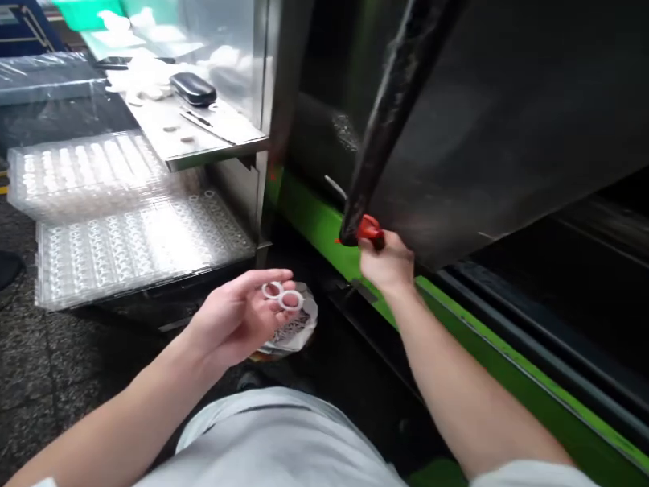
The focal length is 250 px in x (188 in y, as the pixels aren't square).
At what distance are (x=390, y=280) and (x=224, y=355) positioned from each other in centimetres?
25.1

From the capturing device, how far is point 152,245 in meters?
0.558

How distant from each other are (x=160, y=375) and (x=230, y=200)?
1.864ft

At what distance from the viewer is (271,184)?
0.454 metres

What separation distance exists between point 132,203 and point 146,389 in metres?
0.687

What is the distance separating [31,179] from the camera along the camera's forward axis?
0.483 meters

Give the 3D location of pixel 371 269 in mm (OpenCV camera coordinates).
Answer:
(61, 49, 390)

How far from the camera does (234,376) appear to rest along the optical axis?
3.658ft

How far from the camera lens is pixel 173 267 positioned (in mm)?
531

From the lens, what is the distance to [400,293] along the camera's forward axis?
1.196 ft

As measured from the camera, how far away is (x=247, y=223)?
2.044 feet

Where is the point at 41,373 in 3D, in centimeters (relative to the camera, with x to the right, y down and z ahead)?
(-129.0, 80.8, 84.0)

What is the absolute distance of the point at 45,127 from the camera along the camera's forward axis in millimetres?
557

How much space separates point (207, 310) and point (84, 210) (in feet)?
2.369

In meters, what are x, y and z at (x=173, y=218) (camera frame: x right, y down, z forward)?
(-0.415, -0.094, 0.621)

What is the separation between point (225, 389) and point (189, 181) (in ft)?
3.929

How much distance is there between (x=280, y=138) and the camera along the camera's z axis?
0.367 m

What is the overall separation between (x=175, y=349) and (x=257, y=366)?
1.211 meters
